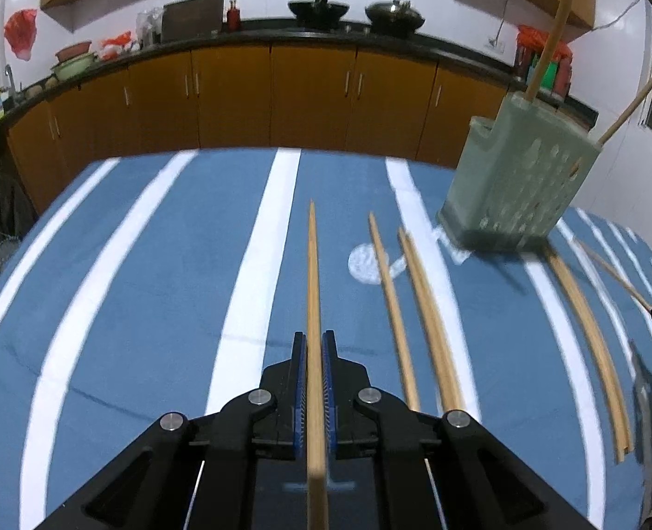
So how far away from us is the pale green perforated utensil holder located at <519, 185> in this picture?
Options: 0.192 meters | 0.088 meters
0.192 meters

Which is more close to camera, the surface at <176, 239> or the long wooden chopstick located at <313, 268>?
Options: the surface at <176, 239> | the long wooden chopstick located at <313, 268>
the long wooden chopstick located at <313, 268>

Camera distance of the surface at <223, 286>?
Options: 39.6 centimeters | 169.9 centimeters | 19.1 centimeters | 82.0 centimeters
19.1 centimeters

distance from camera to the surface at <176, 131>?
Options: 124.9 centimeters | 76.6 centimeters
124.9 centimeters

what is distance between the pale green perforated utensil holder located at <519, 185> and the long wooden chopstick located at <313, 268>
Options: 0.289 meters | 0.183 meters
0.183 meters

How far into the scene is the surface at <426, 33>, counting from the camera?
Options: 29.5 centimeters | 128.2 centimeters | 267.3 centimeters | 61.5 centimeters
128.2 centimeters

